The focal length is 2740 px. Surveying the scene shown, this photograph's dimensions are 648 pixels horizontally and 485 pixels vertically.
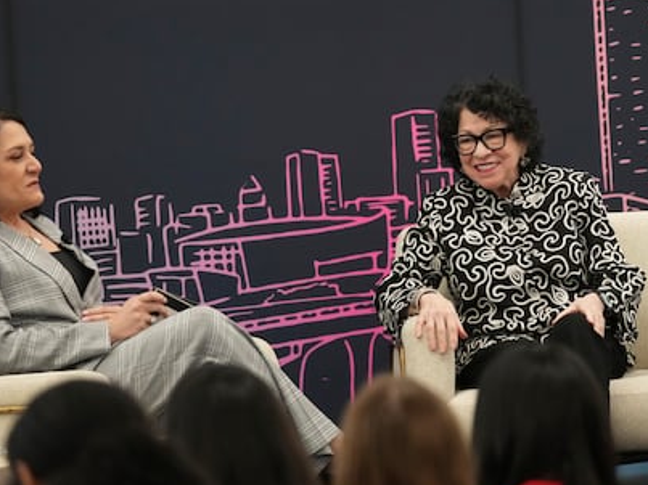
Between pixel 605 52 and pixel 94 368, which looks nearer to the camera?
pixel 94 368

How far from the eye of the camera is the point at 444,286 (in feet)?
28.0

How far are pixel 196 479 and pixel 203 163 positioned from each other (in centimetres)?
655

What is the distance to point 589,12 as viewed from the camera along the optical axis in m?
9.94

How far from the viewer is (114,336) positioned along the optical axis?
26.1 ft

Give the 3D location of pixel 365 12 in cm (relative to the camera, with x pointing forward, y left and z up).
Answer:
(992, -15, 84)

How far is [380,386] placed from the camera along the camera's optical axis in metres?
4.10

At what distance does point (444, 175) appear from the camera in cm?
995

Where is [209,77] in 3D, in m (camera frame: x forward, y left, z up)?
(9.88, 0.41, 0.60)

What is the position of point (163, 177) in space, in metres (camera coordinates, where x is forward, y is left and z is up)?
(9.87, 0.58, 0.24)

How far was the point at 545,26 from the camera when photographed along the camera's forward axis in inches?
391

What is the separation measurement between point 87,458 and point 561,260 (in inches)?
194

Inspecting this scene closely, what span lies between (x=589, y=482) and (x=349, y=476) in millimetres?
557

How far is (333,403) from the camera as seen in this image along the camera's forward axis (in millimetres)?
10088

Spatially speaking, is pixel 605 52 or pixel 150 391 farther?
pixel 605 52

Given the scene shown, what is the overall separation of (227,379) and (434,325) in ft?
11.3

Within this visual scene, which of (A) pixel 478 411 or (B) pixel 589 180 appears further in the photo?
(B) pixel 589 180

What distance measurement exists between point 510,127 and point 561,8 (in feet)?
5.76

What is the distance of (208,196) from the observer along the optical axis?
9.89 metres

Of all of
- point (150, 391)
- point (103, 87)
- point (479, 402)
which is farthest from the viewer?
point (103, 87)

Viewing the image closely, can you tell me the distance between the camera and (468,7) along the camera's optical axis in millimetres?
9938

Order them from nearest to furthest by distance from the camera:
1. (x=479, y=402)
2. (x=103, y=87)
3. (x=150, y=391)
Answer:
1. (x=479, y=402)
2. (x=150, y=391)
3. (x=103, y=87)

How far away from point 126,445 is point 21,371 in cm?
441
